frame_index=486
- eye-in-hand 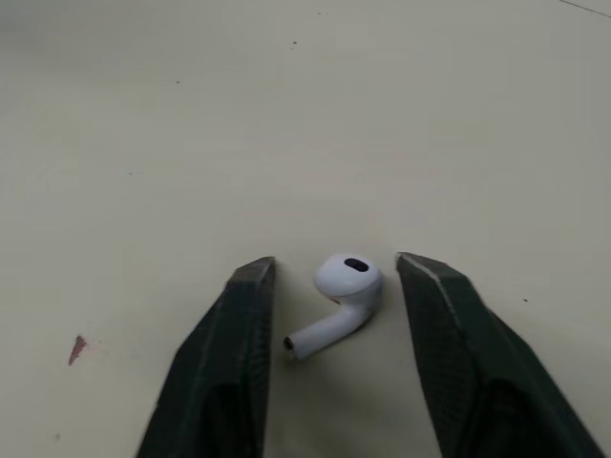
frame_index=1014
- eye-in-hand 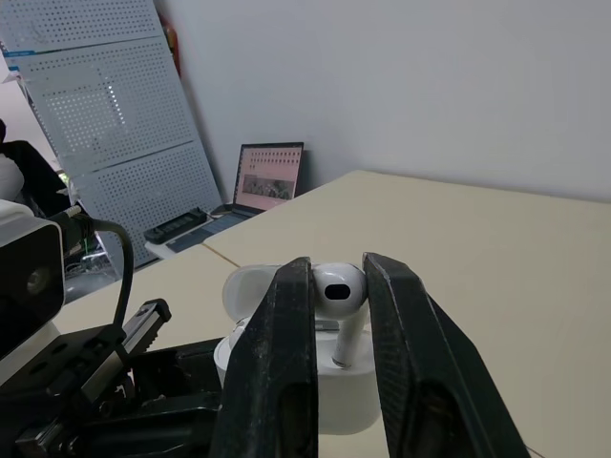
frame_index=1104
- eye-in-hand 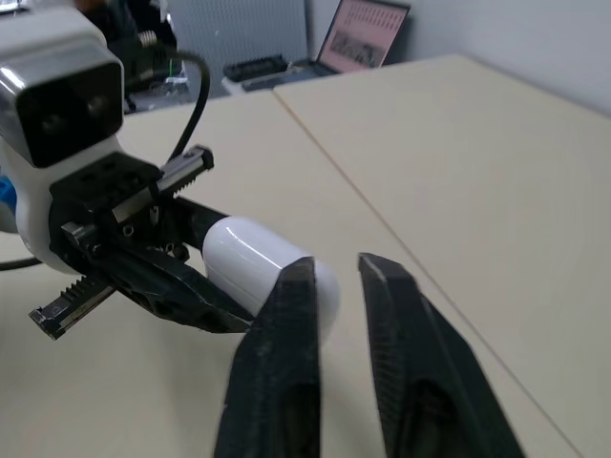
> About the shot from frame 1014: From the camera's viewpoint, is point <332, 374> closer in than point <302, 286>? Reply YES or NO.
NO
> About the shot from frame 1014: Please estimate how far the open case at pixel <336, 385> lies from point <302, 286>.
The distance is about 4.0cm.
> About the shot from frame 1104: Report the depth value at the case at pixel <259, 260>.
Roughly 12.1cm from the viewpoint.
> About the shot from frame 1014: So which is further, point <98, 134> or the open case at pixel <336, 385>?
The farther one is point <98, 134>.
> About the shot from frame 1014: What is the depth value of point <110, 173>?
It's about 113.2cm away.
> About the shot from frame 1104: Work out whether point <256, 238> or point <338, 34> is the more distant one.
Point <338, 34> is farther.
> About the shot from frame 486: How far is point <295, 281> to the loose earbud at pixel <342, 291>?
Roughly 1.3cm in a straight line.
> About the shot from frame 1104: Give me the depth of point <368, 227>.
Maybe 36.3cm.
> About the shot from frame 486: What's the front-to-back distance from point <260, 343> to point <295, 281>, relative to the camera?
Around 2.7cm deeper.
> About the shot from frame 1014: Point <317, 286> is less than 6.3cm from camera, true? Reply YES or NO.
NO
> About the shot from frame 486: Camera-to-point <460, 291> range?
It's 7.1cm away.
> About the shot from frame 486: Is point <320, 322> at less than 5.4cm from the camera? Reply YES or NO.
NO
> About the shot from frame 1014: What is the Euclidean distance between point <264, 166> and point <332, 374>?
~98.3cm
